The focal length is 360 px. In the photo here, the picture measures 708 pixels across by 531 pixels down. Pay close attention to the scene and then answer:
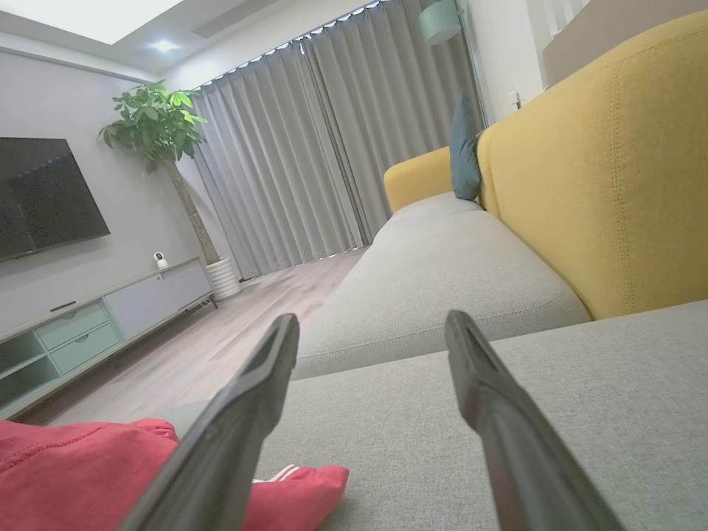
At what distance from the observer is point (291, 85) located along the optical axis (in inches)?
146.85

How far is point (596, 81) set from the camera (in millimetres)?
490

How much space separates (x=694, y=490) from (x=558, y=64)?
5.325 feet

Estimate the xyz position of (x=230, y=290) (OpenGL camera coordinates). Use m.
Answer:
(-1.193, -0.243, -3.546)

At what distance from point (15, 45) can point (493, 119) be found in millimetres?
3529

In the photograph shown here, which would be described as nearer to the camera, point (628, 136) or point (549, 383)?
point (549, 383)

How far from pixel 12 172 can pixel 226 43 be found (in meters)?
2.299

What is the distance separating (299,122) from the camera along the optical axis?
3801 mm

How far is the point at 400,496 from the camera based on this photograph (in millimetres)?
246

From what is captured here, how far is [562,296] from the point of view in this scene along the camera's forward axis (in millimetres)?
594

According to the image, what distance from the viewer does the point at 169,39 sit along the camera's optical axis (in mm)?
3447

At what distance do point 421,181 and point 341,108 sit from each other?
56.19 inches

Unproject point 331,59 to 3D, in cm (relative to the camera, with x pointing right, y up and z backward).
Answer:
(-21.1, 195.8, -361.0)

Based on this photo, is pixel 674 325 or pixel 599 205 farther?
pixel 599 205

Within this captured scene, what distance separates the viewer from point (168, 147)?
3405 millimetres

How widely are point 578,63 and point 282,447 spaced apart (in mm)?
1469

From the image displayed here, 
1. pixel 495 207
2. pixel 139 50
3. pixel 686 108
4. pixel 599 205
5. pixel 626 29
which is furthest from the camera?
pixel 139 50

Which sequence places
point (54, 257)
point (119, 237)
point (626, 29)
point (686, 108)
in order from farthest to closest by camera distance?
1. point (119, 237)
2. point (54, 257)
3. point (626, 29)
4. point (686, 108)

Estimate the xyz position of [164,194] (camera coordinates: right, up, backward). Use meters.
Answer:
(-1.793, 0.667, -3.541)

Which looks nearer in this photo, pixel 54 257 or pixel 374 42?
pixel 54 257

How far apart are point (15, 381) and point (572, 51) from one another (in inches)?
112.17

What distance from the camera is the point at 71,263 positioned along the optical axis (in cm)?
252.5

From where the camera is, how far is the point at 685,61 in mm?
413
